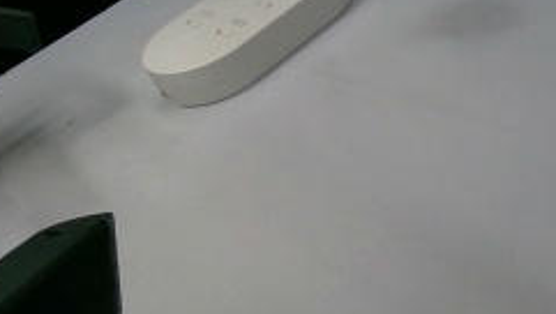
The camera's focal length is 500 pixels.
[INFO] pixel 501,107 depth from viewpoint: 10 inches
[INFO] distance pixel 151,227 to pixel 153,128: 4 inches
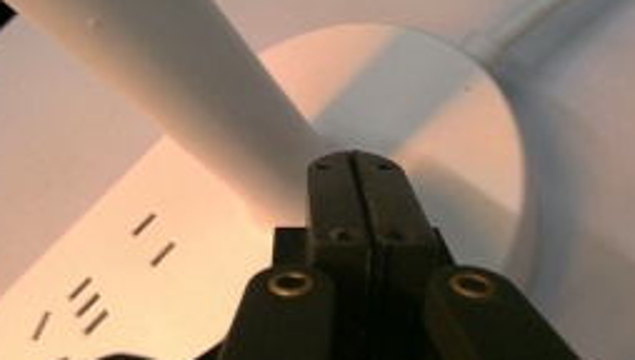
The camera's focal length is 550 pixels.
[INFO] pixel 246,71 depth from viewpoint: 4 inches
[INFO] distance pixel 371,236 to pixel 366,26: 4 inches
